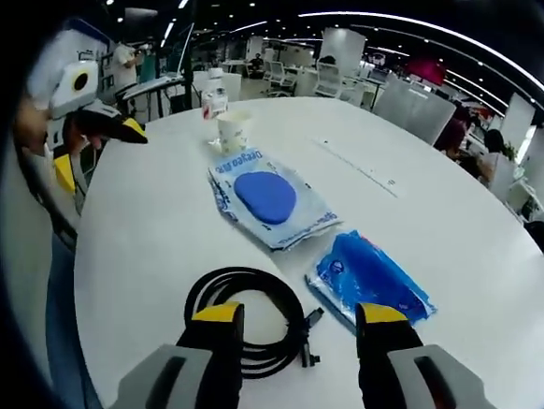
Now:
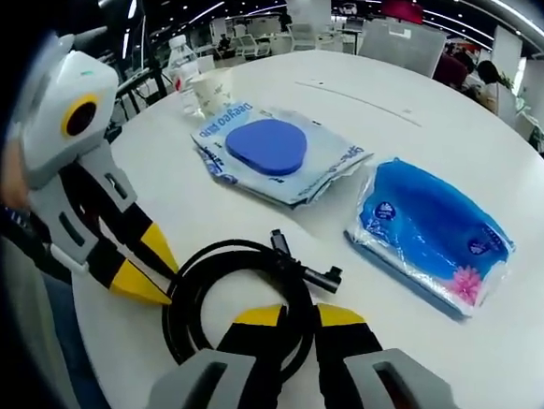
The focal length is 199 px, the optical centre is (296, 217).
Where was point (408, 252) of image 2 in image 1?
[346, 298]
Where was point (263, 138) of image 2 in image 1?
[263, 190]
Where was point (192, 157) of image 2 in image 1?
[204, 187]
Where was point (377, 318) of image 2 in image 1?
[314, 339]
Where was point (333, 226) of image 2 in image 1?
[297, 269]
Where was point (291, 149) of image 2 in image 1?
[282, 204]
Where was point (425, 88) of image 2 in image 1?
[421, 158]
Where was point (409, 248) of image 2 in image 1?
[348, 296]
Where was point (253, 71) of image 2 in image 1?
[272, 114]
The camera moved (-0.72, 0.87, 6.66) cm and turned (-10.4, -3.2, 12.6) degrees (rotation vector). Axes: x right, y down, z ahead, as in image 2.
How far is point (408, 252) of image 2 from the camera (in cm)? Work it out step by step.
Match in image 1: (346, 298)
Lens distortion: too large to triangulate
Depth: about 13.1 cm
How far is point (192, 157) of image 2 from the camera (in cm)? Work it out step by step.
Match in image 1: (204, 187)
Lens distortion: too large to triangulate
Depth: about 23.7 cm
